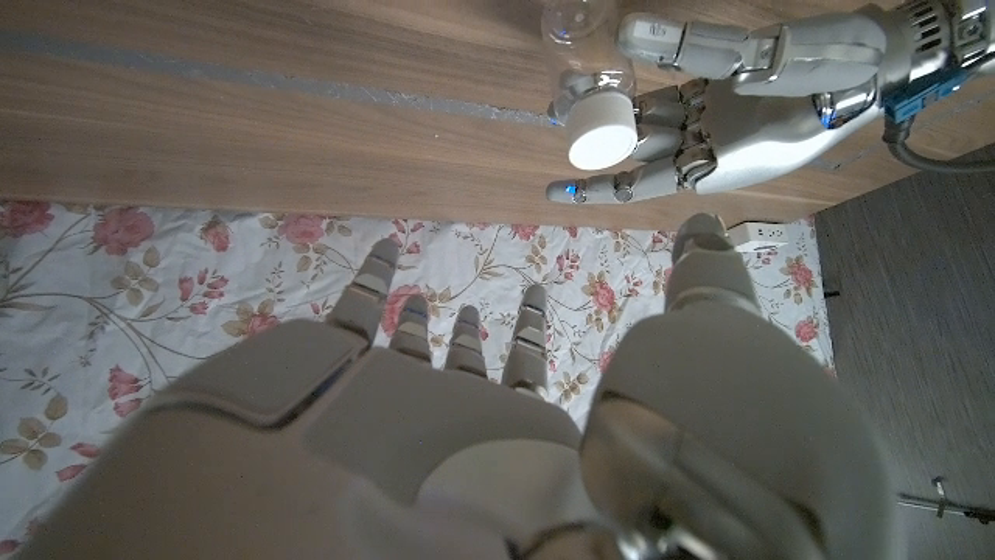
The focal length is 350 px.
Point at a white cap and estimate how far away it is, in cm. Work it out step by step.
Pixel: (602, 137)
Endpoints: (568, 133), (635, 126)
Size in the image = sqrt((635 - 568)^2 + (133 - 126)^2) = 67 px
Physical size: about 3.2 cm
Distance = focal length * physical size / size in the image = 350 * 3.2 / 67 = 16.7 cm
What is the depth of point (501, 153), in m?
0.429
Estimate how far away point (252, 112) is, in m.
0.323
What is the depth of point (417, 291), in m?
0.567
